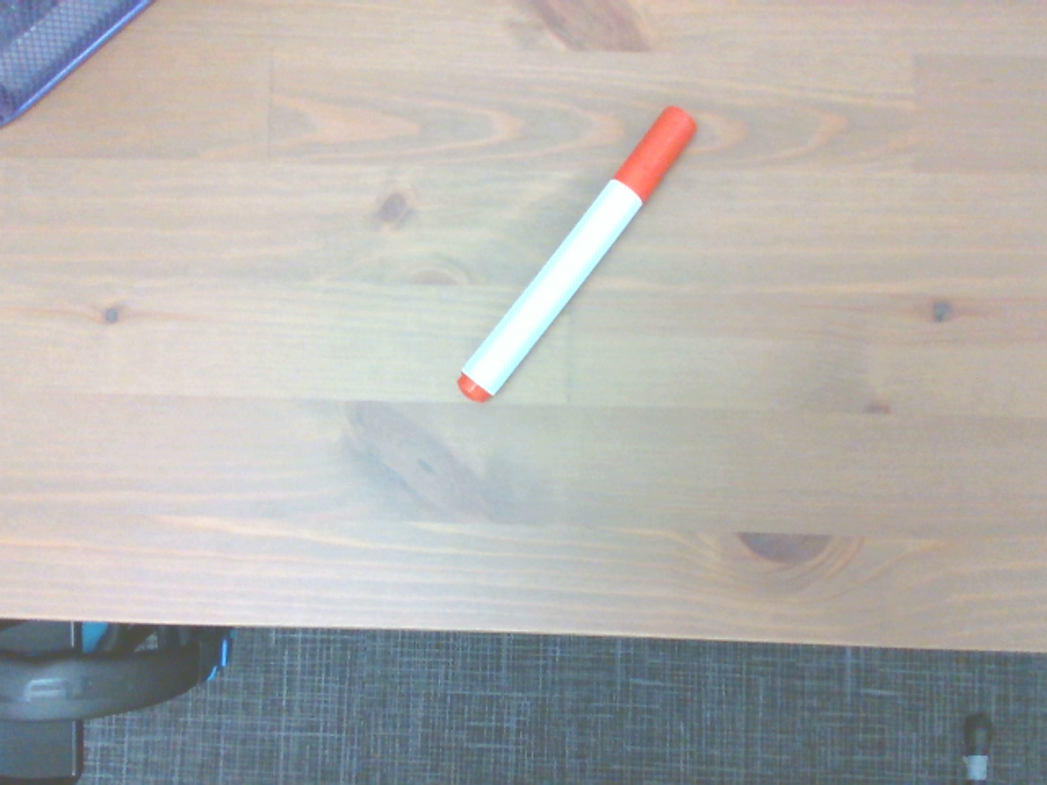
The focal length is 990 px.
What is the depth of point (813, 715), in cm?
115.4
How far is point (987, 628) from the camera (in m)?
0.37
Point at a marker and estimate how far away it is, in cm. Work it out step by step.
Pixel: (645, 167)
Edge pixels: (467, 396), (687, 114)
Size in the image = √((687 - 467)² + (396 - 114)²) = 358 px
Actual size ≈ 13.2 cm
Distance = focal length × actual size / size in the image = 990 × 13.2 / 358 = 36.5 cm
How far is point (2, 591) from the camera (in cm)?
38.0
